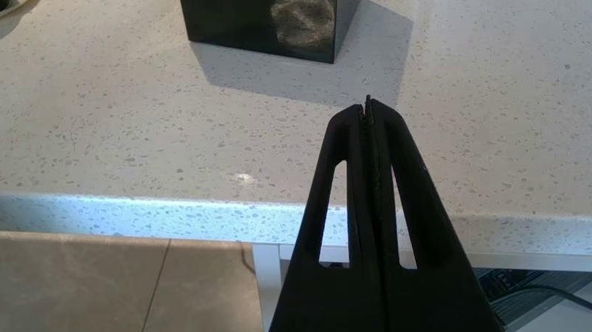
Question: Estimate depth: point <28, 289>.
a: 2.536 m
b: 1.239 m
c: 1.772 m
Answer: b: 1.239 m

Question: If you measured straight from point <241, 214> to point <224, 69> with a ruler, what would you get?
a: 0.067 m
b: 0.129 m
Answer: b: 0.129 m

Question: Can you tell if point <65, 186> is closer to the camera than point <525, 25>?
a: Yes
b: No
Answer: a: Yes

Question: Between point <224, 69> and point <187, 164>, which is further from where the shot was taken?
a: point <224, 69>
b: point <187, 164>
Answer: a: point <224, 69>

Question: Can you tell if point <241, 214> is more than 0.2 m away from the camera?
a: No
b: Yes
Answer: b: Yes

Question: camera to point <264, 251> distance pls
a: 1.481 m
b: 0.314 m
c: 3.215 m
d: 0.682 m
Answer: b: 0.314 m

